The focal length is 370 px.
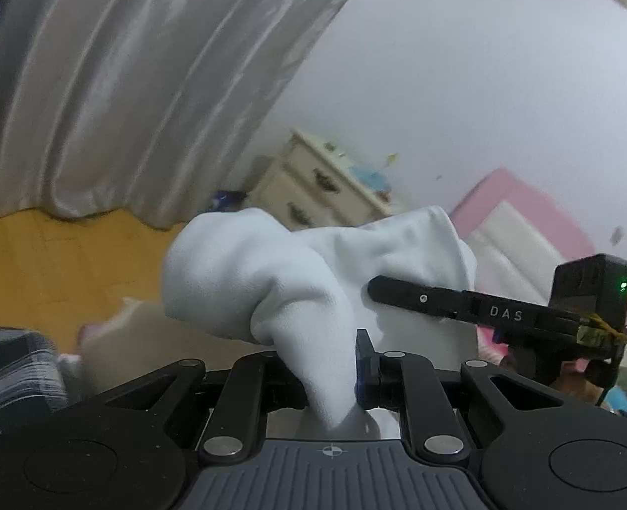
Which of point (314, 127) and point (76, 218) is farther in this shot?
point (314, 127)

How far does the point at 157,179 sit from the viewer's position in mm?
1257

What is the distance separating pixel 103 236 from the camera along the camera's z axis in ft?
3.615

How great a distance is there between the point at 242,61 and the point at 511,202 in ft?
4.074

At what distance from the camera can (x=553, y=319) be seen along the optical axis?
0.190 meters

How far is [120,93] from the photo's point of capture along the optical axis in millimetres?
913

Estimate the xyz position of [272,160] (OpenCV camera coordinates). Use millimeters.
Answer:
(-196, -449, 1731)

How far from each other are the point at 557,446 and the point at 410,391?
0.120 ft

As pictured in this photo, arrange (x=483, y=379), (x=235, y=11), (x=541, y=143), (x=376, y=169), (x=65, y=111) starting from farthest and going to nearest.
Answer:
(x=376, y=169) > (x=541, y=143) > (x=235, y=11) > (x=65, y=111) > (x=483, y=379)

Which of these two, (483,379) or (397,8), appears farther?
(397,8)

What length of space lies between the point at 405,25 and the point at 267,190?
1056mm

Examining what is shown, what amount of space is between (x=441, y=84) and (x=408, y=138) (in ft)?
1.027

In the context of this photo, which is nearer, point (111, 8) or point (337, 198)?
point (111, 8)

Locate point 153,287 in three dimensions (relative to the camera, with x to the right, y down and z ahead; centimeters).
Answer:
(-51.0, 10.4, 110.8)

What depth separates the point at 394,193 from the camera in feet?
5.682

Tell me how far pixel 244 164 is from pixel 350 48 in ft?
2.493

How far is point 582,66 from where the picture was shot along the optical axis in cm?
125.7

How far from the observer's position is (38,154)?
0.817 meters

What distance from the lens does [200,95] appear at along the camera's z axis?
44.38 inches

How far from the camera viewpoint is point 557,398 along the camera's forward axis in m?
0.066

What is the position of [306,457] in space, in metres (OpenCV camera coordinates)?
(-0.002, 0.037, 0.061)

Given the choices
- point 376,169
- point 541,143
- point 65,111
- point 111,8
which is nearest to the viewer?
point 111,8

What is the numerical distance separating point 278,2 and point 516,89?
1.130m
